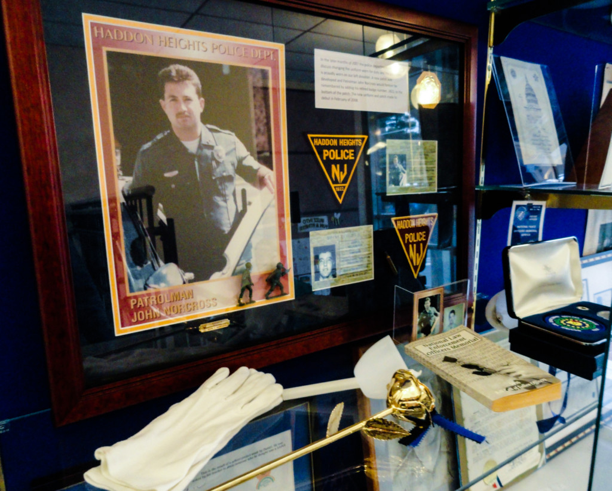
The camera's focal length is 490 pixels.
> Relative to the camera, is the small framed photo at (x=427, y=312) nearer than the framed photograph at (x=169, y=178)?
No.
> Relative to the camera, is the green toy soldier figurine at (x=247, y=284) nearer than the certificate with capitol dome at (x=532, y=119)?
Yes.
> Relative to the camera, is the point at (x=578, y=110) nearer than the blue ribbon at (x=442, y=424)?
No.
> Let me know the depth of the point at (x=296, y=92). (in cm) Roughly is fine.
Approx. 64 centimetres.
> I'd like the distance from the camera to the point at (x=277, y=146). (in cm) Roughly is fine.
Approx. 64 centimetres.
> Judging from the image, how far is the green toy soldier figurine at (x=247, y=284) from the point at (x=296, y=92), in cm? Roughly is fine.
Approx. 26 centimetres.
